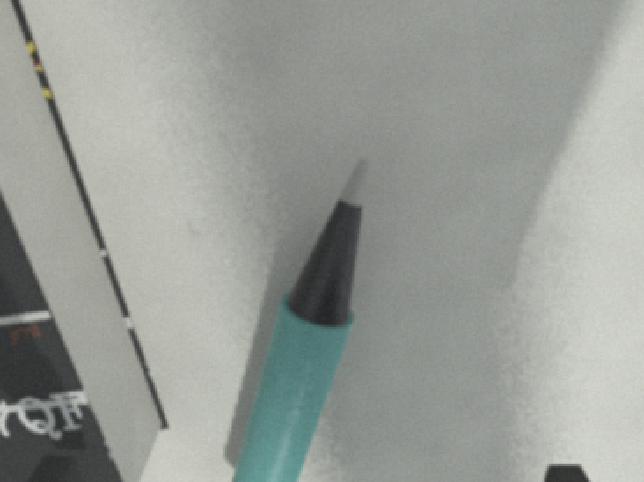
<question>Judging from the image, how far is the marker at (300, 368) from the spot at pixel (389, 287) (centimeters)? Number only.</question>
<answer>3</answer>
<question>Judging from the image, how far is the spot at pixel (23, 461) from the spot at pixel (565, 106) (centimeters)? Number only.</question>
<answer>15</answer>
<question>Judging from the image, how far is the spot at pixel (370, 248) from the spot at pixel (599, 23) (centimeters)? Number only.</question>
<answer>7</answer>
